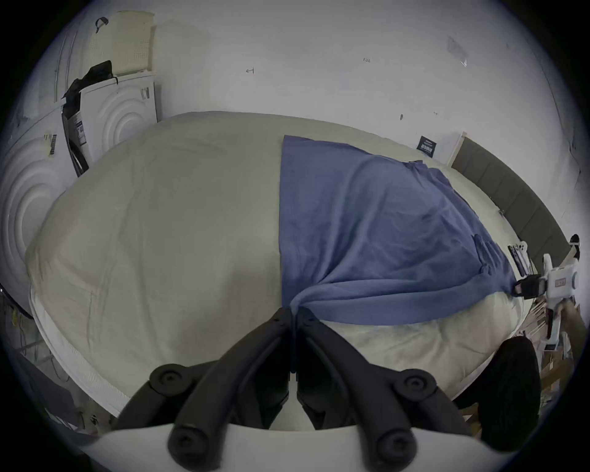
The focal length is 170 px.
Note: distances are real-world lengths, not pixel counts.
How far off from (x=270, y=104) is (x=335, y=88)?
39.5cm

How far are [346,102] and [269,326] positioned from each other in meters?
1.17

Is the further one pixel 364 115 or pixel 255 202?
pixel 364 115

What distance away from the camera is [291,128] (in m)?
0.56

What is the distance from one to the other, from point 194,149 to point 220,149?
7.1cm

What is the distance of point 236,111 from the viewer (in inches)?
33.26

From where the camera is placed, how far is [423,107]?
751mm

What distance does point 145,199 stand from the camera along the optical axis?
21.5 centimetres

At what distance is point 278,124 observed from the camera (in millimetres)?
602

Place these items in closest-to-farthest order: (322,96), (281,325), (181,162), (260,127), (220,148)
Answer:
(281,325), (181,162), (220,148), (260,127), (322,96)

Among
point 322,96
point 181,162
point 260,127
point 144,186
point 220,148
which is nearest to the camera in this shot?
point 144,186

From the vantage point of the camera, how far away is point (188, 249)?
18.2cm

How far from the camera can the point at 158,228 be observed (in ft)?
0.62

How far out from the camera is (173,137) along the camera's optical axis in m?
0.42

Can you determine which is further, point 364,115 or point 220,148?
point 364,115

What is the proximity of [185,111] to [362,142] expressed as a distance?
3.595 feet

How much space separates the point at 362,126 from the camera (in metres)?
0.92

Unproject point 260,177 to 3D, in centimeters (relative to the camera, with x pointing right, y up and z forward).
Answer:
(-6.1, 10.2, 28.7)

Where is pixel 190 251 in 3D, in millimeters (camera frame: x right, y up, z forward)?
(-123, -17, 181)

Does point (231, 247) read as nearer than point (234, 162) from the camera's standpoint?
Yes

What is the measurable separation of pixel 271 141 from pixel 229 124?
27.6 centimetres

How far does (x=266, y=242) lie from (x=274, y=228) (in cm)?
2.5

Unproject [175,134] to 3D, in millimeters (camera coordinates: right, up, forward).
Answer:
(-412, 352, 440)
